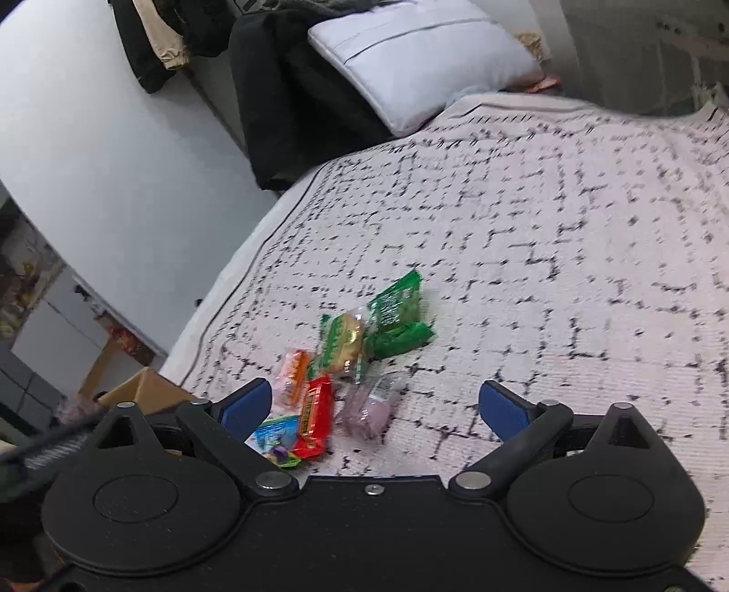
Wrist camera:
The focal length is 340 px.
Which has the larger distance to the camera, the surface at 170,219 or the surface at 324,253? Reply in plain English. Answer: The surface at 170,219 lies farther out.
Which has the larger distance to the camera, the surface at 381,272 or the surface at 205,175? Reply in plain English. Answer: The surface at 205,175 lies farther out.
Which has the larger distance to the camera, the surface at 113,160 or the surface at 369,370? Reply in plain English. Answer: The surface at 113,160 lies farther out.
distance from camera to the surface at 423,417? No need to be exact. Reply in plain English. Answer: Around 200 mm.
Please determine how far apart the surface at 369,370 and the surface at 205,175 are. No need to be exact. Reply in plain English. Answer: The distance is about 1369 mm.
